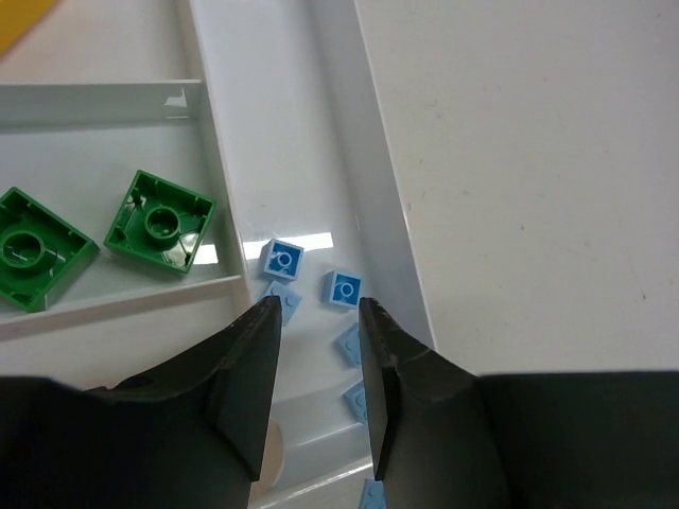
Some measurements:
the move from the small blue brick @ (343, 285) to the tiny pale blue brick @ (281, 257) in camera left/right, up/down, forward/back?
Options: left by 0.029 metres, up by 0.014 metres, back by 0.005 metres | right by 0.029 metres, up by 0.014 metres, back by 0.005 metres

left by 0.029 metres, up by 0.014 metres, back by 0.005 metres

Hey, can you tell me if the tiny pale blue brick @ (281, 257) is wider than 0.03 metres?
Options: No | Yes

No

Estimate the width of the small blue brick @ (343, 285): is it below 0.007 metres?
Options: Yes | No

No

